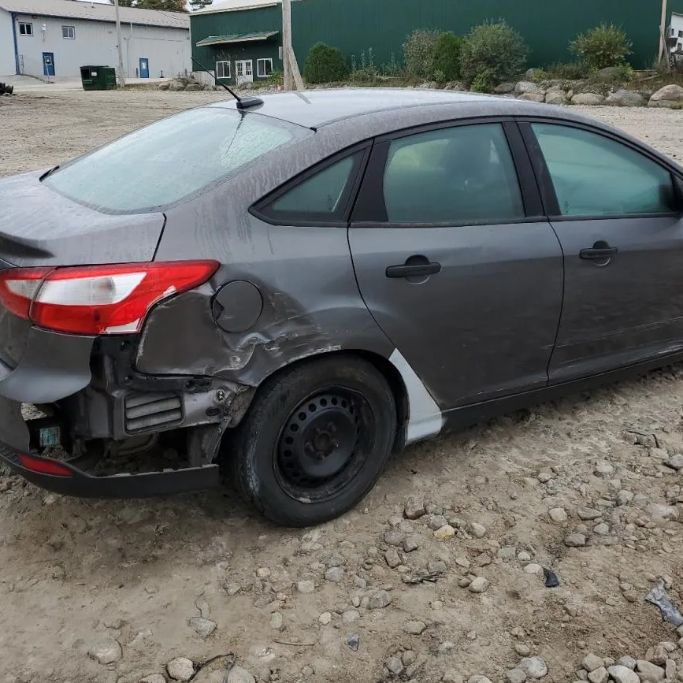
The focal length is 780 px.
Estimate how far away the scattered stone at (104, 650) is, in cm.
240.8
